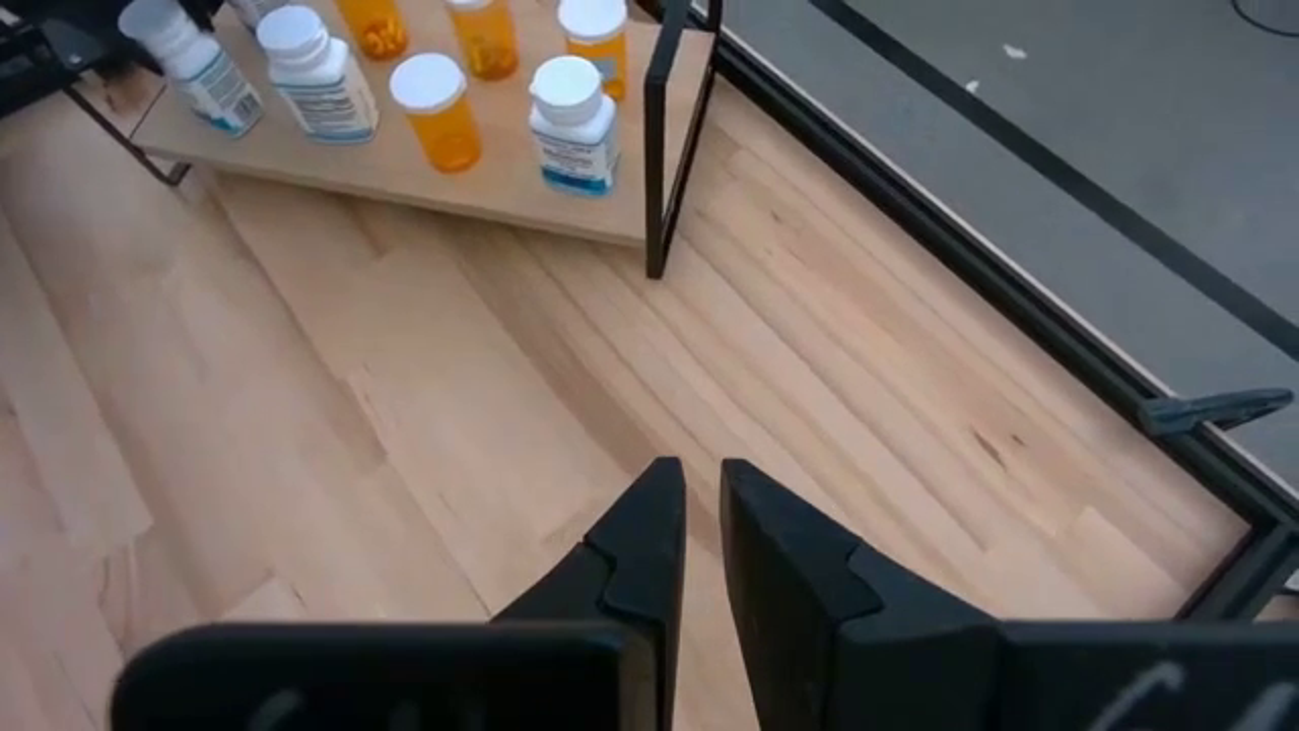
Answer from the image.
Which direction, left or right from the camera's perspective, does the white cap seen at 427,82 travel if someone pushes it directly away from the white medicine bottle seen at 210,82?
right
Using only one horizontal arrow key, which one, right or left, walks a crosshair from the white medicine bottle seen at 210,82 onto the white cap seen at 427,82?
right
